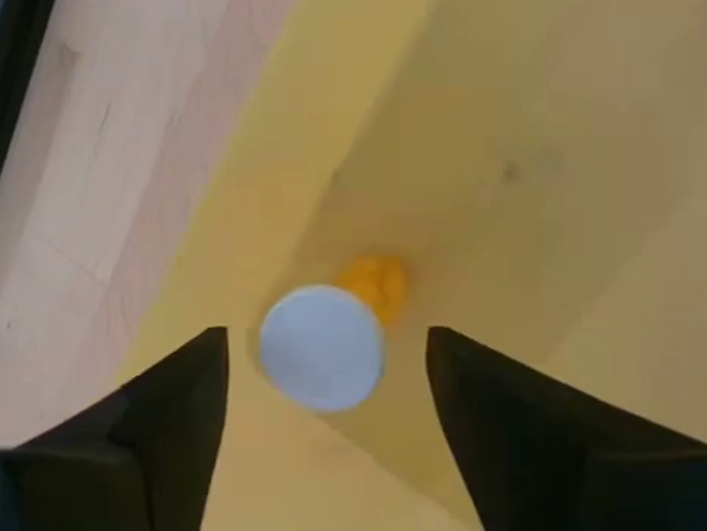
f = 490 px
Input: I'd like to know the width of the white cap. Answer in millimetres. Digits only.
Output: 26
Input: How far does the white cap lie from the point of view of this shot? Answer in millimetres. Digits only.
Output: 97
